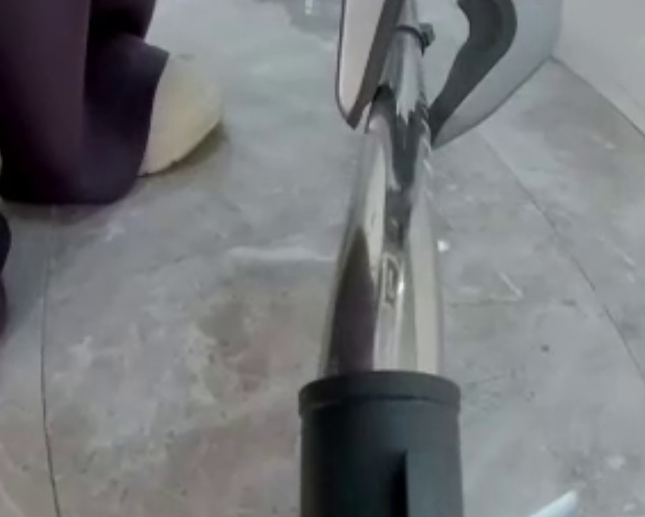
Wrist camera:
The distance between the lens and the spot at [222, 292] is 21 cm.
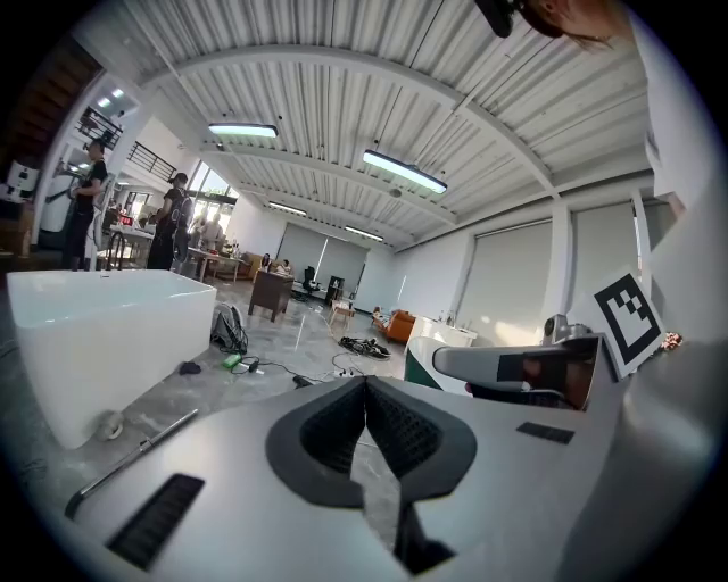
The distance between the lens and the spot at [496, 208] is 212 cm.
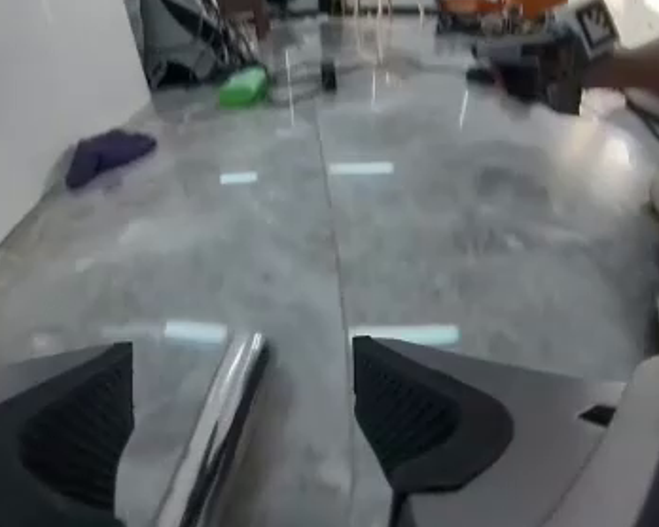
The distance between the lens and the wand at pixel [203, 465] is 14 cm.
